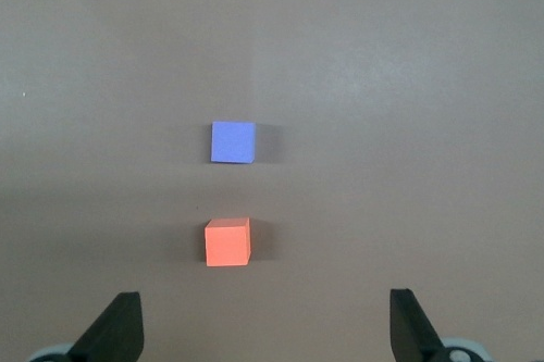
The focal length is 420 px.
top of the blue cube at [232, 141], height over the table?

approx. 6.3 centimeters

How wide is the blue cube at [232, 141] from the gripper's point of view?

approx. 6.2 centimeters

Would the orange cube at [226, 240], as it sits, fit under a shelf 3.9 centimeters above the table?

no

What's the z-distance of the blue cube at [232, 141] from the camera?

approx. 63.1 centimeters

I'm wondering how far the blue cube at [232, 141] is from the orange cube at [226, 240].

approx. 15.2 centimeters

